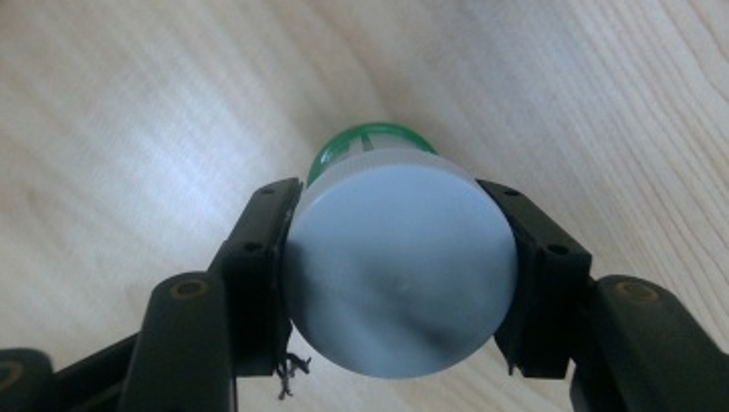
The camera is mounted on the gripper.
Q1. Where along the depth axis is the spot at pixel column 445, row 277, counting from the camera? I need it in cm.
A1. 7.8

Q2. Let me know whether the spot at pixel column 295, row 150 is farther from the camera than 30 cm. Answer yes or no.
A2. no

Q3. Figure out the depth difference between the spot at pixel column 364, row 1 and the closer spot at pixel column 445, row 273
I need it in cm.
A3. 5.8

Q4. How far off is the spot at pixel column 598, row 384 from whoever took this picture? I need it in cm.
A4. 7.0

Q5. Say how far the spot at pixel column 364, row 1 is from the spot at pixel column 461, row 55. I need it in cm.
A5. 3.6

Q6. If I'm looking through this camera, how far away is the spot at pixel column 180, row 154? I need it in cm.
A6. 14.3

